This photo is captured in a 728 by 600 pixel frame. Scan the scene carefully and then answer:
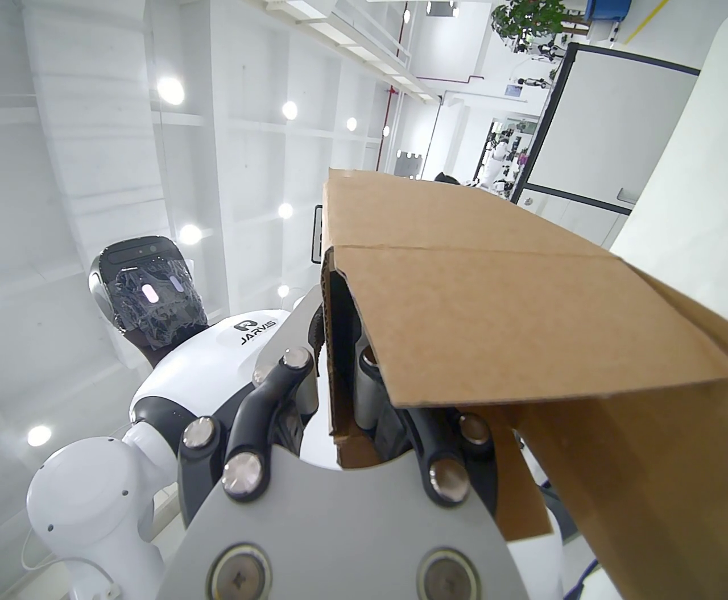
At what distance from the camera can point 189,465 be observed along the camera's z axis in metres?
0.065

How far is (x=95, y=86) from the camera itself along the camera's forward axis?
2167 millimetres

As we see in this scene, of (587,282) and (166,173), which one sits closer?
(587,282)

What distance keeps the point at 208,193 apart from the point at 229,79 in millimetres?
1508

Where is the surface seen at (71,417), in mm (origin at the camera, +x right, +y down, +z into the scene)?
(-3218, 1443, 2950)

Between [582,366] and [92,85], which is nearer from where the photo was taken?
[582,366]

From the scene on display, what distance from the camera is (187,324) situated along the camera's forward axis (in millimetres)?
517

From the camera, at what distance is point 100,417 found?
326.4cm

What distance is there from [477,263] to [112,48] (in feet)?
12.135

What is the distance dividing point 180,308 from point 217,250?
12.702 feet

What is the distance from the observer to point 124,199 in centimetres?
265.7

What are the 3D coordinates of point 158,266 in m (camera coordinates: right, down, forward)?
(-0.356, -0.048, 0.497)

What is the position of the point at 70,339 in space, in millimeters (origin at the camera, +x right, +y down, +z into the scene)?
(-2990, 500, 2770)

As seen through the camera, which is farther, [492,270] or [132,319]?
[132,319]

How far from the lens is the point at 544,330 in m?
0.076

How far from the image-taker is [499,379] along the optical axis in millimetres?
62

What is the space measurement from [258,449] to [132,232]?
364.9 cm

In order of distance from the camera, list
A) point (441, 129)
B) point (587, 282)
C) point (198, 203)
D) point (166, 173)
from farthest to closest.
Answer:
point (441, 129), point (198, 203), point (166, 173), point (587, 282)

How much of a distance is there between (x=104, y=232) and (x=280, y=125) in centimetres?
299.2

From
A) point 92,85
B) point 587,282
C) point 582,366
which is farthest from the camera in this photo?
point 92,85

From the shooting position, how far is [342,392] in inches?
4.69

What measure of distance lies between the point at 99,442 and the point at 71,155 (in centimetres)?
312.9

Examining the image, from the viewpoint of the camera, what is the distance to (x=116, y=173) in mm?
2535
